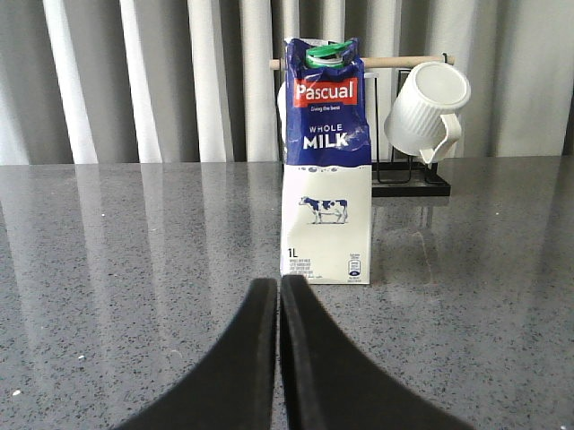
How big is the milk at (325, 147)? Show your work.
Actual span ~ 19.3 cm
Opposite edges: (325, 42), (326, 283)
Span in pixels = sqrt((326 - 325)**2 + (283 - 42)**2) = 241 px
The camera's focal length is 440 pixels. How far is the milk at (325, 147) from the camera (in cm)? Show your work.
Distance from the camera = focal length * actual span / span in pixels = 440 * 19.3 / 241 = 35.2 cm
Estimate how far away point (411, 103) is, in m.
0.528
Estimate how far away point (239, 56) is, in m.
0.733
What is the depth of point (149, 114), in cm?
73.4
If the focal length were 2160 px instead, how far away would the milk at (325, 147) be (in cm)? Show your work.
Distance from the camera = focal length * actual span / span in pixels = 2160 * 19.3 / 241 = 173.0 cm
